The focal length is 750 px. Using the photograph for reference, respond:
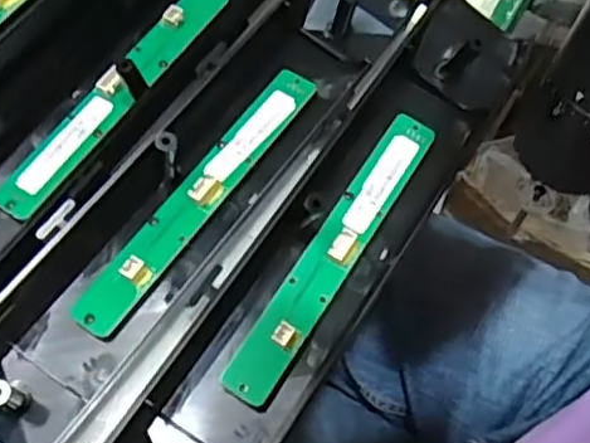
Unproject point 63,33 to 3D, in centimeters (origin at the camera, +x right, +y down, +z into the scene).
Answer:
(-10.0, -8.2, 33.3)

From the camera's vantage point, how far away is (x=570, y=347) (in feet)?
1.518

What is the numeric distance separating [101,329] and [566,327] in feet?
1.028

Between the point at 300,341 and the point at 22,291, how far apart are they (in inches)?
4.09

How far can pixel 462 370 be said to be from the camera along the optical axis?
47.4 centimetres

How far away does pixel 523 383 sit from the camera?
1.518 feet

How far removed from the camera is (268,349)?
284mm

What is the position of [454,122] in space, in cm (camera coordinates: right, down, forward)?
(7.2, -4.5, 33.3)

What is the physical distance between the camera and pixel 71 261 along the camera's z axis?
0.955 feet

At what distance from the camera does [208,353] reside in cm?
28.9

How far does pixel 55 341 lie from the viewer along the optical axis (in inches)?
11.52

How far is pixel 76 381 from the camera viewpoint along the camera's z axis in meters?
0.283

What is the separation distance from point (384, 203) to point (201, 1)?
13.2cm

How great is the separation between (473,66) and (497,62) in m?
0.012

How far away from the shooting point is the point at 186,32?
1.136 ft

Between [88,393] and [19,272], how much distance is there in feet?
0.167

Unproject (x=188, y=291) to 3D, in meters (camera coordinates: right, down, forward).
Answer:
(-0.041, 0.027, 0.298)
